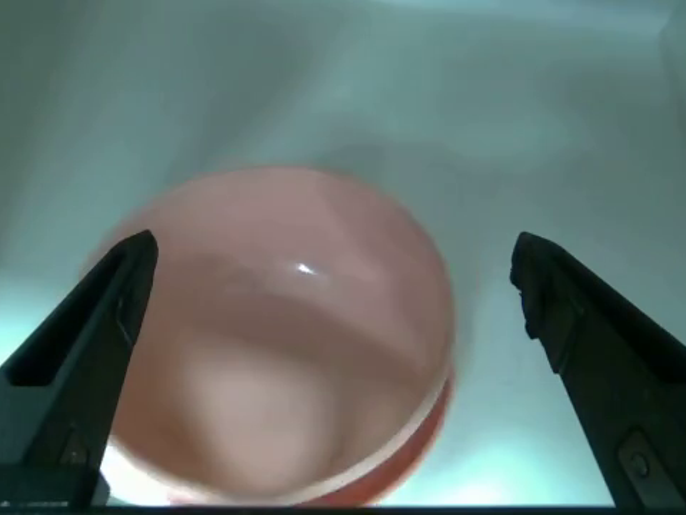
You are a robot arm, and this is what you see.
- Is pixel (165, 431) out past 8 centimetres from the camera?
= Yes
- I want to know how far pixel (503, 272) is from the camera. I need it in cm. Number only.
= 25.5
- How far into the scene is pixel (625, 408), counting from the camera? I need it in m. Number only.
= 0.084
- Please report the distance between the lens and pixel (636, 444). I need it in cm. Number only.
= 8.2
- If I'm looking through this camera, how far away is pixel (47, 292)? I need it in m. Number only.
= 0.242
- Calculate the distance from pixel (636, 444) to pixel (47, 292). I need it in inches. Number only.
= 10.4
